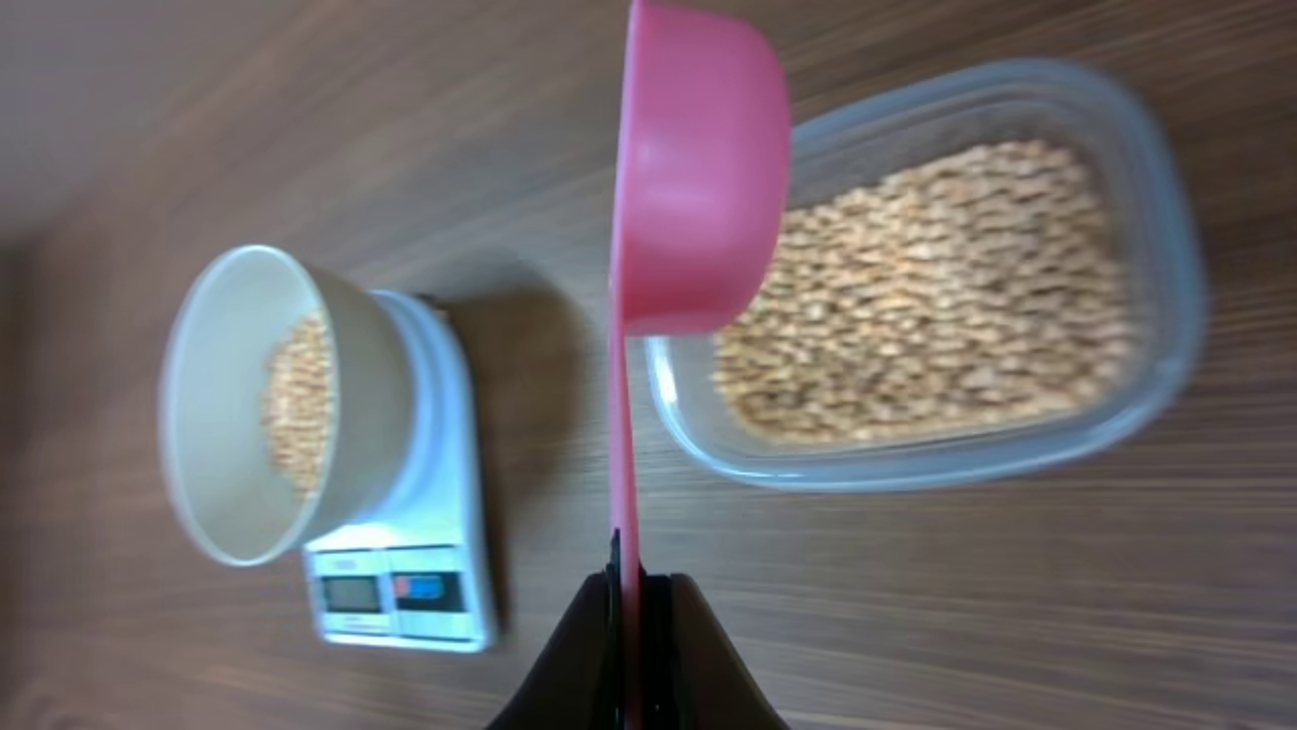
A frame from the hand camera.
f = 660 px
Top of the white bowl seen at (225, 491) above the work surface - 10.0 cm
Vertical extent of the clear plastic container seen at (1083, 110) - 7.5 cm
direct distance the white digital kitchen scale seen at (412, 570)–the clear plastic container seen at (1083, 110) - 37.8 cm
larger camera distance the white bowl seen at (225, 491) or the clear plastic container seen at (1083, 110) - the white bowl
